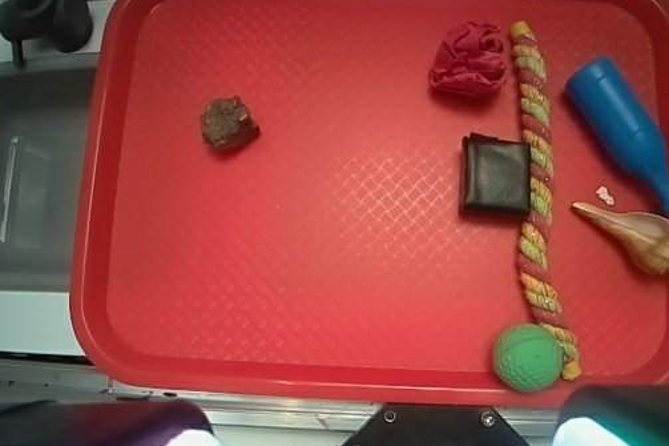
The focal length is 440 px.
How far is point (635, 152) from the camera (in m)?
0.269
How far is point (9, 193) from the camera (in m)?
0.307
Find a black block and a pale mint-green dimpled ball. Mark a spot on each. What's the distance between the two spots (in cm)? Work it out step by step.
Black block: at (496, 177), depth ≈ 27.6 cm
Pale mint-green dimpled ball: at (527, 356), depth ≈ 26.2 cm
Gap across the image ≈ 11.1 cm
Depth gap = 27.6 − 26.2 = 1.4 cm
Total distance = √(gap across the image² + depth gap²) = √(11.1² + 1.4²) = 11.2 cm
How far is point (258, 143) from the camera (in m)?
0.303
